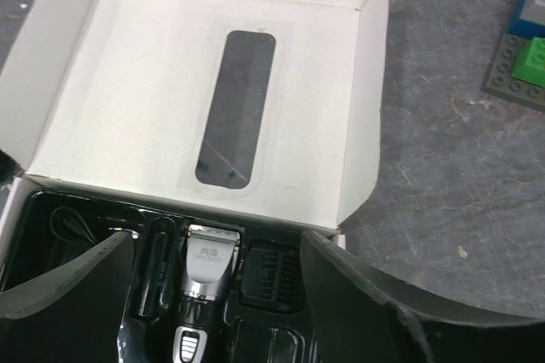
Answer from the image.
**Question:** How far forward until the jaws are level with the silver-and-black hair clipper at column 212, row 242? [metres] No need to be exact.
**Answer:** ~0.08 m

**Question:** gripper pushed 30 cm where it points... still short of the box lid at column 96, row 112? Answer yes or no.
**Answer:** no

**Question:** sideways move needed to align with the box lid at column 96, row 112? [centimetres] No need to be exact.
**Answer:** 11 cm to the left

